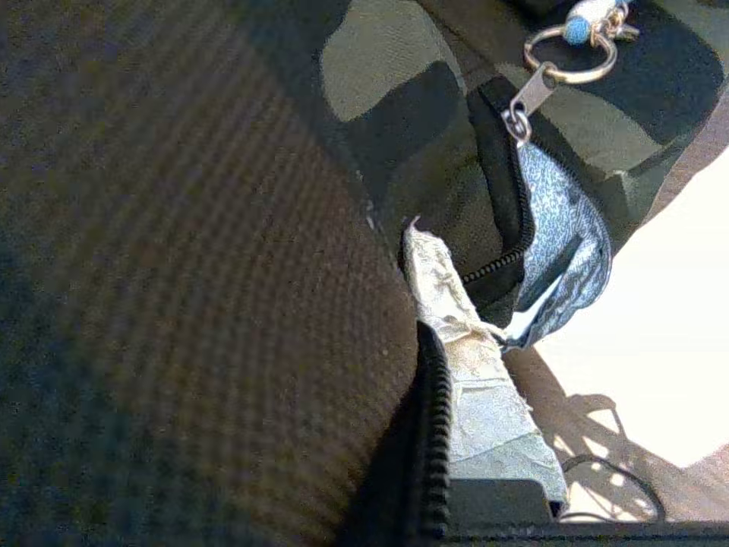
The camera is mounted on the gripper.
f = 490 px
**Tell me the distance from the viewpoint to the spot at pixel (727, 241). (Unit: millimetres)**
358

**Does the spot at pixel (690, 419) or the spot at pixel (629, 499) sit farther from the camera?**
spot at pixel (629, 499)

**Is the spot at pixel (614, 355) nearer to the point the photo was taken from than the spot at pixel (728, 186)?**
No

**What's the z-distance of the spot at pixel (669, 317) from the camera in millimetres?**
433

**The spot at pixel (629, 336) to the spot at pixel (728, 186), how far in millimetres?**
187

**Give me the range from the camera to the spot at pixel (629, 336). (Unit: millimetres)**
476

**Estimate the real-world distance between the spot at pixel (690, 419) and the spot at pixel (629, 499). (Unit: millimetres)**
199

